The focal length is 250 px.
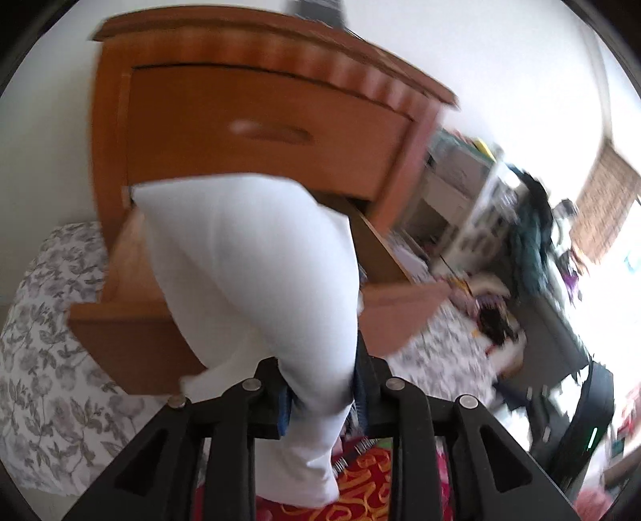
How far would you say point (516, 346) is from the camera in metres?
0.679

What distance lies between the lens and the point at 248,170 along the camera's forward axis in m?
0.280

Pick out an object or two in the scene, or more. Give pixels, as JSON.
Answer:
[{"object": "white garment", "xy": [261, 257]}]

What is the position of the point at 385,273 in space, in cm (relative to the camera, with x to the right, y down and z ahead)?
(9.7, -0.3, 35.4)

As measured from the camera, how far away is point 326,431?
88 millimetres

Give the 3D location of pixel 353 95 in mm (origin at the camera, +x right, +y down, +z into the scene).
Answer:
(42, -224, 246)

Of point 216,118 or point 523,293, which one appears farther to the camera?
point 523,293

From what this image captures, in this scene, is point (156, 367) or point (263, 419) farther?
point (156, 367)

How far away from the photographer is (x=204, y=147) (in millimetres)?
237

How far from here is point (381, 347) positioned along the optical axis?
0.299 metres

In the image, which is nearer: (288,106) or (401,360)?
(288,106)

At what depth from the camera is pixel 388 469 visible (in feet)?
0.597

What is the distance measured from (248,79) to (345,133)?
0.476 feet

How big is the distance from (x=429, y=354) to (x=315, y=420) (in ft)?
1.751

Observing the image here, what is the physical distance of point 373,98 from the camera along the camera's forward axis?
9.97 inches

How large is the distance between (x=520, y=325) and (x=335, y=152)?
101.0 cm

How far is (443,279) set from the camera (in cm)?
79.1

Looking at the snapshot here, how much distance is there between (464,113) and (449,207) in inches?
15.93
